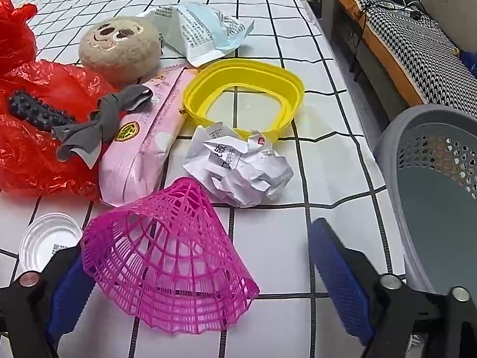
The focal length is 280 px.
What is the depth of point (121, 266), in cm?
11.5
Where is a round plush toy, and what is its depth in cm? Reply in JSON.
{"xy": [120, 50], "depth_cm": 18.1}
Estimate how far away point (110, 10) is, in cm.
33.0
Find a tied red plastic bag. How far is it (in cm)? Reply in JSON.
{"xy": [16, 155], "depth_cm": 12.0}
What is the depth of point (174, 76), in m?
0.180
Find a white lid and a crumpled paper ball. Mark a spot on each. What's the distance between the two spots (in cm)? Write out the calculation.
White lid: pixel (45, 240), depth ≈ 13.0 cm
Crumpled paper ball: pixel (239, 167), depth ≈ 12.6 cm
Offset in the image plane ≈ 11.2 cm
Depth offset = 13.0 − 12.6 = 0.4 cm
Distance = √(offset in the image plane² + depth offset²) = √(11.2² + 0.4²) = 11.2 cm
